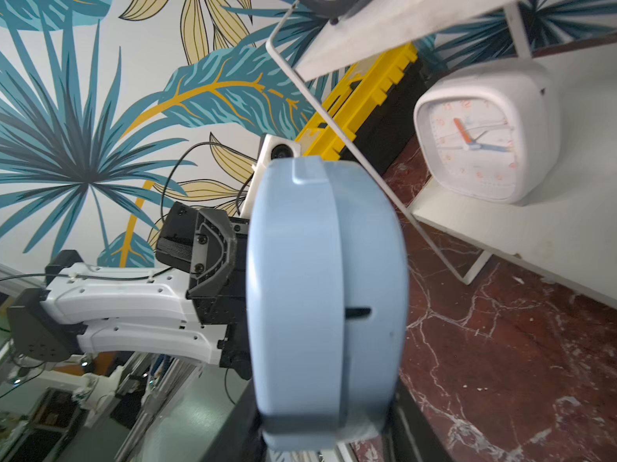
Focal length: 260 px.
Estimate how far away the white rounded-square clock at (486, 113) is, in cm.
17.6
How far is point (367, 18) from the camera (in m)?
0.123
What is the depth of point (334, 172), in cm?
7.9
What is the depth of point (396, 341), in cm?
6.5
